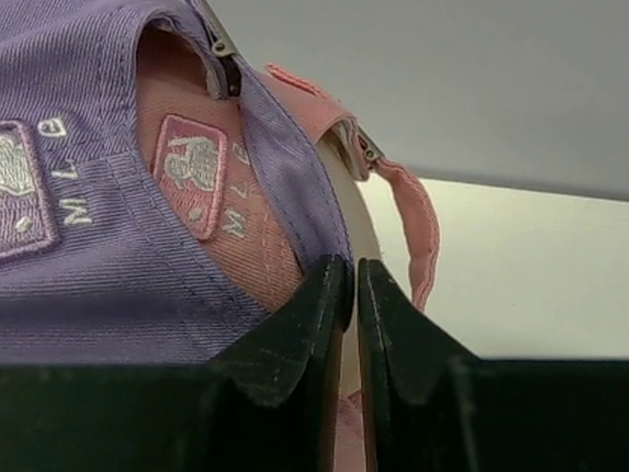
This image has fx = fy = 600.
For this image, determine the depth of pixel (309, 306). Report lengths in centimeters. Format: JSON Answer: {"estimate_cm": 11}
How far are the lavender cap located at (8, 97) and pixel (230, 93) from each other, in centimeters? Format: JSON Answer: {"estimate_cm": 5}
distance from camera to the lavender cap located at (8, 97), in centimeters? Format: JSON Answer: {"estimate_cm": 12}
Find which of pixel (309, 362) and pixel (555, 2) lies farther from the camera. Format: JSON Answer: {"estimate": "pixel (555, 2)"}
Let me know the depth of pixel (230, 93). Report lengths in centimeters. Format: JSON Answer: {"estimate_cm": 14}
